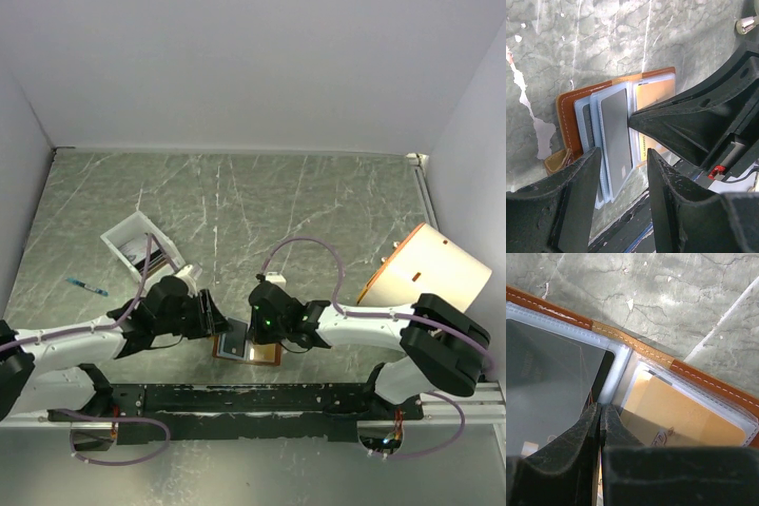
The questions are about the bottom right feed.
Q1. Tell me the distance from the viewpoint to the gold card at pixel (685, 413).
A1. 129 mm

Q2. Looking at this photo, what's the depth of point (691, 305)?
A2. 121 mm

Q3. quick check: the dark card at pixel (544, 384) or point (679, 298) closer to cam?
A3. point (679, 298)

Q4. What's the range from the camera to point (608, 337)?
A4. 134 mm

